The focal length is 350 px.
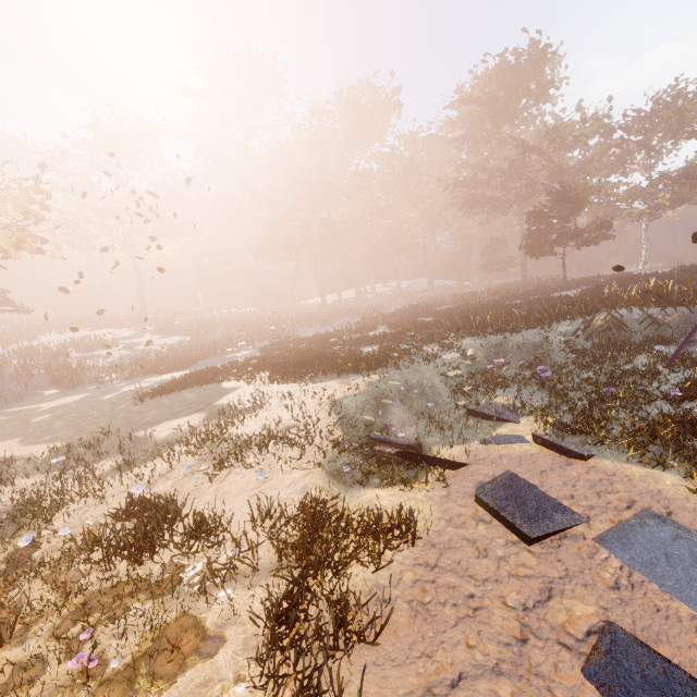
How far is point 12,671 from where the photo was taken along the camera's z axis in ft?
12.8

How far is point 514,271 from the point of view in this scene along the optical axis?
68438mm

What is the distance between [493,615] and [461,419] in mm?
5955

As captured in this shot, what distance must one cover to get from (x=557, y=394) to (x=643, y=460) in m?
4.15

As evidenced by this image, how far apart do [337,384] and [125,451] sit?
272 inches

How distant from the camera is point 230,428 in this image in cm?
970

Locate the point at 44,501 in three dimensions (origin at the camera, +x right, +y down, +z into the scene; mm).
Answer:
(-7097, 3567, 8125)

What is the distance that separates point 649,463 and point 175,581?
8018mm

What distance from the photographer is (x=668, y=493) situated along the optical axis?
5387 mm

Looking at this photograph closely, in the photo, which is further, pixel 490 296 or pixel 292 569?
pixel 490 296

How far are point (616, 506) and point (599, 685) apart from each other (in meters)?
2.88

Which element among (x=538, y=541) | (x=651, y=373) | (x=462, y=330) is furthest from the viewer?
(x=462, y=330)

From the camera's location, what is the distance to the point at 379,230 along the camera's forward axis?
7744 centimetres

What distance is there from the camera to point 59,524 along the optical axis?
703cm

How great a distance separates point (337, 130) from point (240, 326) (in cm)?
3627

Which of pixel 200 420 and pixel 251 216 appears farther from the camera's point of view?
pixel 251 216

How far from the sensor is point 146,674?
146 inches

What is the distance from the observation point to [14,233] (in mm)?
19578

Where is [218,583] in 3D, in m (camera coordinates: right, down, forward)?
(-1.77, 3.19, 4.74)

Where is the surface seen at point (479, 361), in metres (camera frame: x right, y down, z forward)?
(5.47, 0.52, 14.54)

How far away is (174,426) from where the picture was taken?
1220cm

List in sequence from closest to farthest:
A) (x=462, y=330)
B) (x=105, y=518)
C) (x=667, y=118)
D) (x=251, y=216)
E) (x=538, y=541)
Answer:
(x=538, y=541) → (x=105, y=518) → (x=462, y=330) → (x=667, y=118) → (x=251, y=216)

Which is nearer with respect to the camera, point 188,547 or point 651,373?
point 188,547
